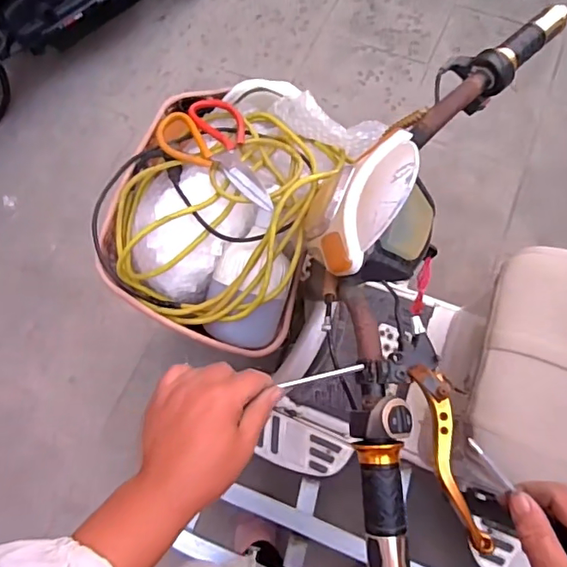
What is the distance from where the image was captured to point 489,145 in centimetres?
157.1

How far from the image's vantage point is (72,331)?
1.368m

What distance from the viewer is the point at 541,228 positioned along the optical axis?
1.440 meters

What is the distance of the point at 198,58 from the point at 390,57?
0.657 m

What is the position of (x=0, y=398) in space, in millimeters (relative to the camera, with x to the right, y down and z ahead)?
(-738, 292, 1328)

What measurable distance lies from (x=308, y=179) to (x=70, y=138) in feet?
4.340

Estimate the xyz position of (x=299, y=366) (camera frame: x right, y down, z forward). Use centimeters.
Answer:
(2.4, 12.5, 80.1)

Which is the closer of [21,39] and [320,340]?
[320,340]

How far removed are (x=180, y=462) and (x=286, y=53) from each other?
156.1 cm

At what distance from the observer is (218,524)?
3.931 feet

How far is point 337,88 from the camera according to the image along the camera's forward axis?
1633mm

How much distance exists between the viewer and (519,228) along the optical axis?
1.445 meters

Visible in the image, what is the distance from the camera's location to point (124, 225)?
651 mm

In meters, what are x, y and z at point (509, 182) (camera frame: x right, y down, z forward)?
(0.674, -0.308, 1.520)

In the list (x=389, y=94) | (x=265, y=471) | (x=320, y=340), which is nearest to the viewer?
(x=320, y=340)

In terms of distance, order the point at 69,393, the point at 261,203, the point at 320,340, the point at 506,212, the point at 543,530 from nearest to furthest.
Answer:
the point at 543,530 → the point at 261,203 → the point at 320,340 → the point at 69,393 → the point at 506,212

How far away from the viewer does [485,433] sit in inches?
30.53

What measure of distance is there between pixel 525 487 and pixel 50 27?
1639 mm

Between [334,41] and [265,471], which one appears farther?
[334,41]

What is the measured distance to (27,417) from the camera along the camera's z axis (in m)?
1.319

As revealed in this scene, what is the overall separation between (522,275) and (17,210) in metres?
1.372

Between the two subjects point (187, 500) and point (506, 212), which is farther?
point (506, 212)

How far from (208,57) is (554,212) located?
3.954 ft
